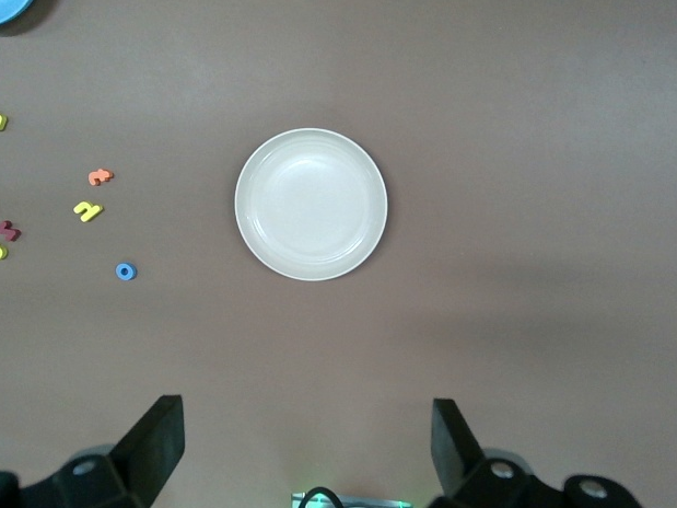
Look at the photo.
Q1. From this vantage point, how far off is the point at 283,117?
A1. 55.0 cm

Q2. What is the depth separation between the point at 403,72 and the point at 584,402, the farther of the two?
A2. 9.2 cm

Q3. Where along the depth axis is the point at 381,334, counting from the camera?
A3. 61.4 cm

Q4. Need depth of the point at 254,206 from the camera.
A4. 57.0 cm

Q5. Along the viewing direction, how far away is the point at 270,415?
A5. 65.6 cm

